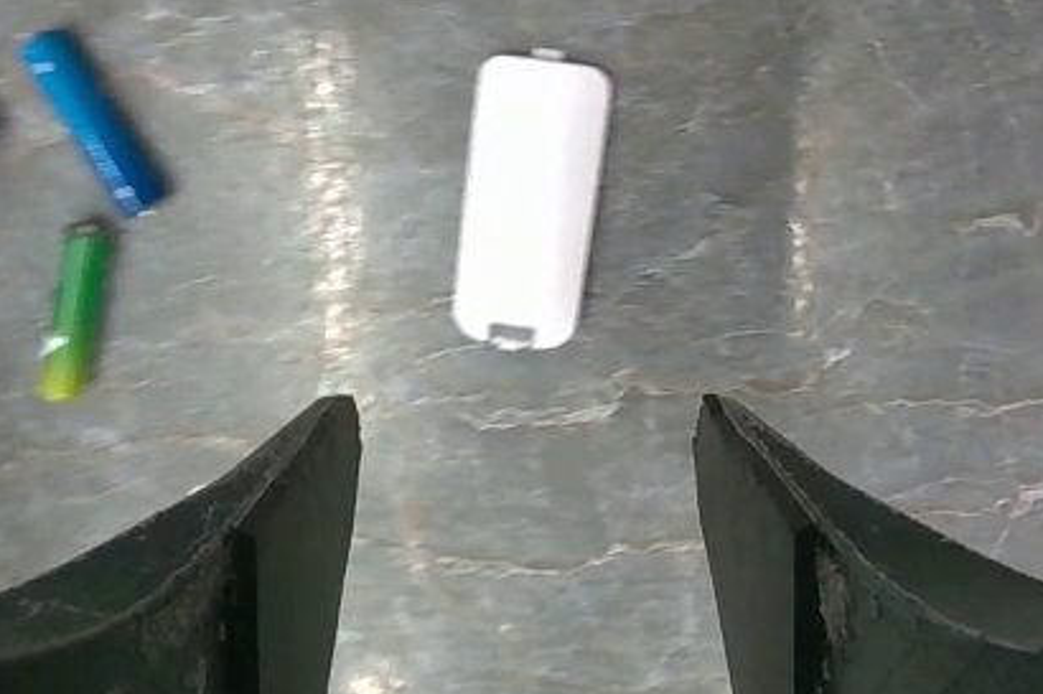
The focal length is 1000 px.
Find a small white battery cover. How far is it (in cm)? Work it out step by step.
Pixel: (538, 130)
Edge pixels: (515, 350), (547, 52)
Size in pixels = √((547 - 515)² + (350 - 52)²) = 300 px
Real size ≈ 6.3 cm
Depth = focal length · real size / size in pixels = 1000 · 6.3 / 300 = 21.0 cm
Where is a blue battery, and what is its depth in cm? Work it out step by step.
Pixel: (59, 62)
Edge pixels: (39, 34), (151, 210)
Size in pixels = √((151 - 39)² + (210 - 34)²) = 209 px
Real size ≈ 4.3 cm
Depth = focal length · real size / size in pixels = 1000 · 4.3 / 209 = 20.6 cm
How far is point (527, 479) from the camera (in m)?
0.235
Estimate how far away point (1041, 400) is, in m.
0.213
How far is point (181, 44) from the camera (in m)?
0.215
